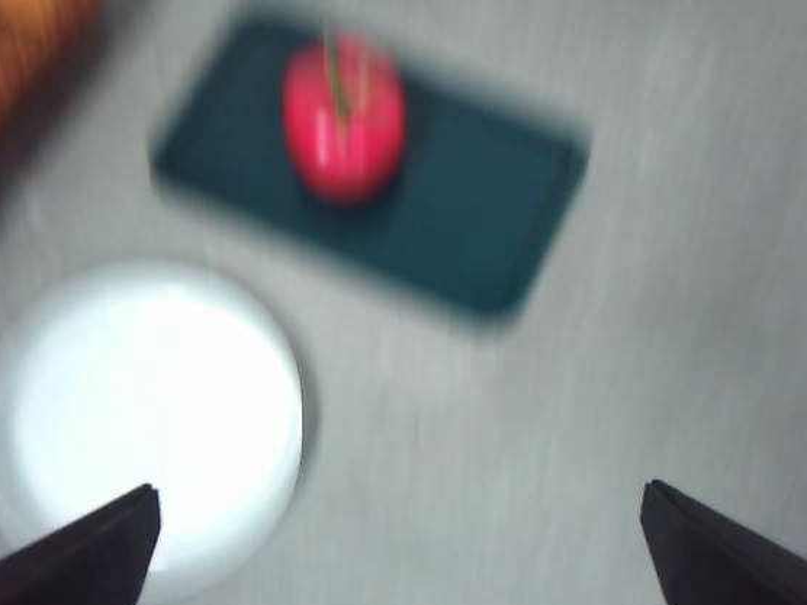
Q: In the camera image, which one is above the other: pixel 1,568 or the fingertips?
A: In the camera image, the fingertips are above pixel 1,568.
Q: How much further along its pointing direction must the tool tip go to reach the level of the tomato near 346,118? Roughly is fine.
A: Approx. 29 cm.
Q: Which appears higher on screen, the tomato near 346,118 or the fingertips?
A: The tomato near 346,118 is higher in the photo.
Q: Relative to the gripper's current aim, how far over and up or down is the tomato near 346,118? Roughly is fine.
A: Slide 3 cm to the left and 6 cm up.
